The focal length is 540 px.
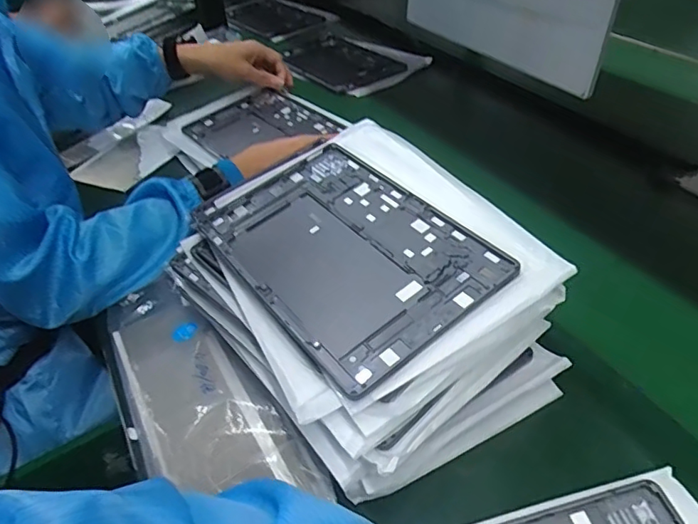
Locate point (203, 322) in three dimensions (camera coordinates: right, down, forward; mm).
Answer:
(-142, 59, 531)

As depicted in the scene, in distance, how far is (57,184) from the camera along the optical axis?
0.58 m

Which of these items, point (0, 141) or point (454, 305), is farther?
point (0, 141)

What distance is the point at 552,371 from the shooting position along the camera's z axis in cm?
45.3

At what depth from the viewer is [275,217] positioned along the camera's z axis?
51.7cm

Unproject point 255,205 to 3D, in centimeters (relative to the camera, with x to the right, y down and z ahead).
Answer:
(-9.1, -5.5, 53.1)

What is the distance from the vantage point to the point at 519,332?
1.368 feet

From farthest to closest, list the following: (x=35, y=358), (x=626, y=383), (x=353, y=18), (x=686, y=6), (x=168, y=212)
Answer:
(x=686, y=6) > (x=353, y=18) > (x=35, y=358) > (x=168, y=212) > (x=626, y=383)

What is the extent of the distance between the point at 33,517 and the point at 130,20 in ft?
3.39

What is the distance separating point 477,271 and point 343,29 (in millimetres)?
921

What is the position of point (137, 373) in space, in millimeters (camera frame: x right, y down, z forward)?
(-202, 106, 519)

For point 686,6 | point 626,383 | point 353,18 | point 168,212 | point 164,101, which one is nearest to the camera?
point 626,383

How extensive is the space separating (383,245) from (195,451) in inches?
8.76

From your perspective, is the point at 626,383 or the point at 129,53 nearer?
the point at 626,383

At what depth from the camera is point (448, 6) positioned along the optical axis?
0.88 metres

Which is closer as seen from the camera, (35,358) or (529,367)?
(529,367)

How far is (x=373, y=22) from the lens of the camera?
117.6 cm

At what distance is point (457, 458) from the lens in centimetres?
42.9

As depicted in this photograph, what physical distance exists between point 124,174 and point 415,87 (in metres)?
0.52

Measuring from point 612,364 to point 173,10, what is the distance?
101.5 cm

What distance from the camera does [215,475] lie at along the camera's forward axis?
1.344ft

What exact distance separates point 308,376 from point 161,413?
0.16 metres

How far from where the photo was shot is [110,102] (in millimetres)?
830
